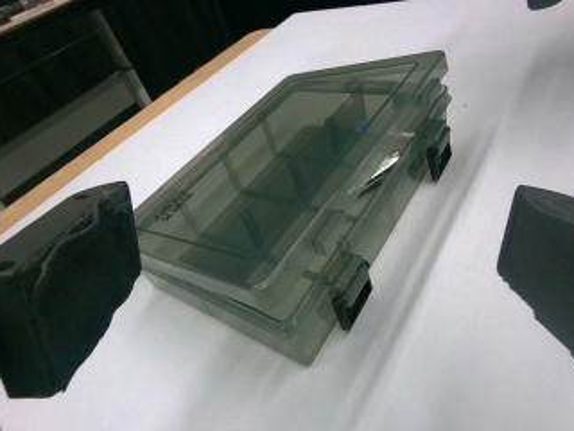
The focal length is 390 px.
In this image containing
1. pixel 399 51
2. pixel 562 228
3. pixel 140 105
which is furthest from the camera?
pixel 140 105

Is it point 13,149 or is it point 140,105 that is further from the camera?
point 140,105

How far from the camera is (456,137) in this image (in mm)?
280

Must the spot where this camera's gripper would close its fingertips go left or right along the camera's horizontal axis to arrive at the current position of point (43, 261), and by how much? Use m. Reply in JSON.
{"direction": "left", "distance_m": 0.051}

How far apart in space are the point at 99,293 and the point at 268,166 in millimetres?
247

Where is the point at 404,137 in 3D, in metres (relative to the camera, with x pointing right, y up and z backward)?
(0.064, 0.043, -0.213)

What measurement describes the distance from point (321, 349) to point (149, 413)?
0.090 m

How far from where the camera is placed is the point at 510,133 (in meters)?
0.266

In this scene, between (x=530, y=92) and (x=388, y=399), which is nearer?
(x=388, y=399)

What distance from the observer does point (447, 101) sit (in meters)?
0.253

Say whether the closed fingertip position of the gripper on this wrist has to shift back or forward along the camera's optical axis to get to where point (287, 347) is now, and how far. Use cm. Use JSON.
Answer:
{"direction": "forward", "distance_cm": 6.7}

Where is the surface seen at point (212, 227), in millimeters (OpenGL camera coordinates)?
(-53, -8, -280)

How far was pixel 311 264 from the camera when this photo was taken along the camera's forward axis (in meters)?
0.167

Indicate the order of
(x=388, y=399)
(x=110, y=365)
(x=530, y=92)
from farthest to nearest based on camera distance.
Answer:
(x=530, y=92), (x=110, y=365), (x=388, y=399)

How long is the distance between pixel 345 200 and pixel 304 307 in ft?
0.167

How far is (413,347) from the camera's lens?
17.7 cm

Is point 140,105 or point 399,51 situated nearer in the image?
point 399,51

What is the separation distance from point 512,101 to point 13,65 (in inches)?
71.30

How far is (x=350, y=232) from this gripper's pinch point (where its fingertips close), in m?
0.073

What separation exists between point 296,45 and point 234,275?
1.450ft

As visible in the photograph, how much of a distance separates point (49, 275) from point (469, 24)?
478 millimetres

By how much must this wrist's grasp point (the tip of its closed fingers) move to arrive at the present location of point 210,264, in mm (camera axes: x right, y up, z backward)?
(-44, -19, -56)

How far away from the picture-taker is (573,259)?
2.74 inches

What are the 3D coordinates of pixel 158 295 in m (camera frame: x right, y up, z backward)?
(-0.082, -0.051, -0.248)

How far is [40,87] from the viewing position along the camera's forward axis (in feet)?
5.271

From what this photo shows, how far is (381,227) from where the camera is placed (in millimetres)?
215

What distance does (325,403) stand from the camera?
0.170 metres
